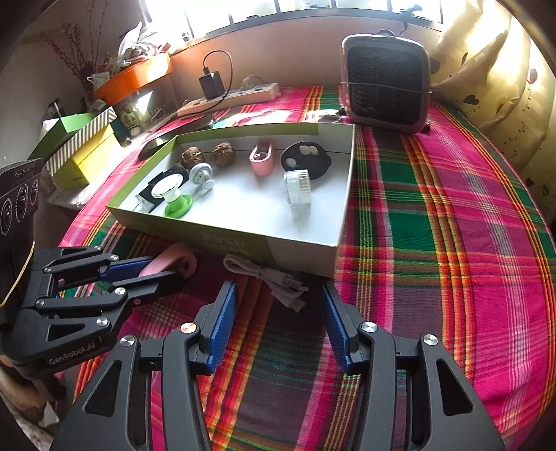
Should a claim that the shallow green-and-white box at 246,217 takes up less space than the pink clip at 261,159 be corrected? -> yes
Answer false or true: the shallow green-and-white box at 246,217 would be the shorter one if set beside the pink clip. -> false
